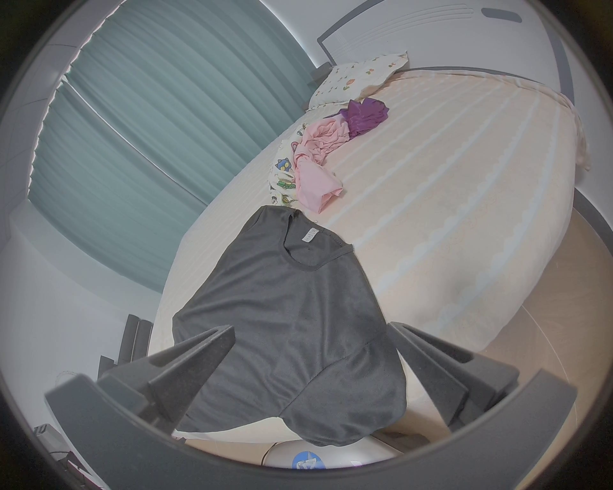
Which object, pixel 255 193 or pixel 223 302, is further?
pixel 255 193

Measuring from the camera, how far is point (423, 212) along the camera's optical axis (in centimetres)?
20.2

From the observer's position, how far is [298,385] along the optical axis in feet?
0.549

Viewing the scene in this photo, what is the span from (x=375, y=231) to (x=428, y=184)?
0.388ft

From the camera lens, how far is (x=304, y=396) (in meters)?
0.158

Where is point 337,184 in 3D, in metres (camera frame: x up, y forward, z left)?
(0.118, 0.304, -0.061)

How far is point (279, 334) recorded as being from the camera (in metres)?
0.230

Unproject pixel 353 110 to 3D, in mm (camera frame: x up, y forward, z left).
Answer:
(392, 387, -137)

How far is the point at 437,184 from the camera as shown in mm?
205

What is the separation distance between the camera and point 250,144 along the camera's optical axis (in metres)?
1.347

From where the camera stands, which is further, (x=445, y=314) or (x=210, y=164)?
(x=210, y=164)

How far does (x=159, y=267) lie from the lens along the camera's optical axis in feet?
5.783

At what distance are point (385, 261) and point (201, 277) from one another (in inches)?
23.17

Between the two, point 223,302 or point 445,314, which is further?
point 223,302

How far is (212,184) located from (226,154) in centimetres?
31.9

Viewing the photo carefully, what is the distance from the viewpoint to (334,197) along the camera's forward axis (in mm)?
332

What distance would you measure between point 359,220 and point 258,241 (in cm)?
24.6

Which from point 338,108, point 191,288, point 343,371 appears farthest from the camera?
point 338,108

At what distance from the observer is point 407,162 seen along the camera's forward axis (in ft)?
0.863

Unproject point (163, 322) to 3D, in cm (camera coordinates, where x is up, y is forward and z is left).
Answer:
(-37.5, 59.5, 69.0)

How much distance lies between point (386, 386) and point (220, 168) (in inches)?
69.80

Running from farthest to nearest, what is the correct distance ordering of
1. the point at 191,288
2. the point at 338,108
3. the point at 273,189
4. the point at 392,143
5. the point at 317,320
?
the point at 338,108 → the point at 191,288 → the point at 273,189 → the point at 392,143 → the point at 317,320

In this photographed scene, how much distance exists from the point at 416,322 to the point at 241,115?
68.16 inches
